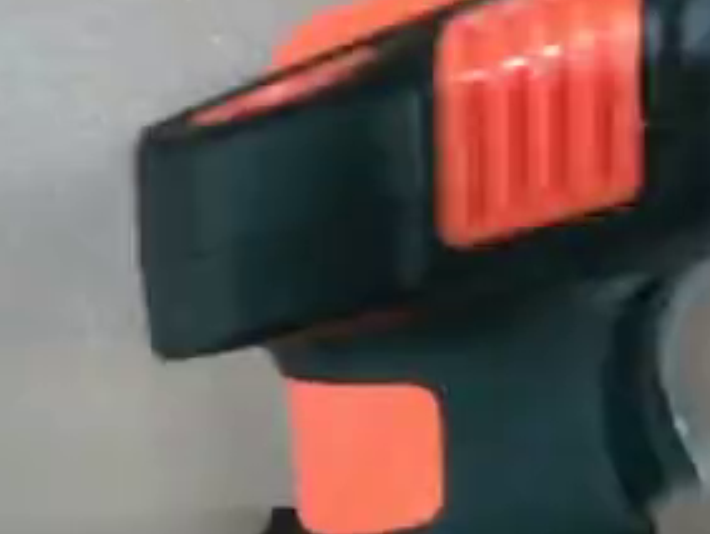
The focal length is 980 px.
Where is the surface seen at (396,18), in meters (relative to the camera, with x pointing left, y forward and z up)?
(-0.005, 0.109, 0.028)

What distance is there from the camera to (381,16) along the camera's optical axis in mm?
112

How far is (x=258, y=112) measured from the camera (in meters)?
0.105

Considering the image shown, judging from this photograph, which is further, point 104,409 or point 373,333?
point 104,409

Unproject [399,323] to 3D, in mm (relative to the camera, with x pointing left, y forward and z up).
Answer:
(-5, 110, -6)

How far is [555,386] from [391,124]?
0.038 metres

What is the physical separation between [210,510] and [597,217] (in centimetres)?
10.3

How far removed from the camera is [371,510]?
0.398ft

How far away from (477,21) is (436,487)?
0.182 feet

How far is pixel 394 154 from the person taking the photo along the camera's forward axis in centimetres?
9.9

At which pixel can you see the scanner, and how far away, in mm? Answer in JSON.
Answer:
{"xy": [542, 104], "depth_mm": 93}

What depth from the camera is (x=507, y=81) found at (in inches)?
3.69

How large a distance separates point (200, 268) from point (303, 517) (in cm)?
3.7

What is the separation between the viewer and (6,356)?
17.5cm

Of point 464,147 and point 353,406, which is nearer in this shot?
point 464,147

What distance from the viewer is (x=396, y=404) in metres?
0.117

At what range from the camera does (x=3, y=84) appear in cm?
16.9
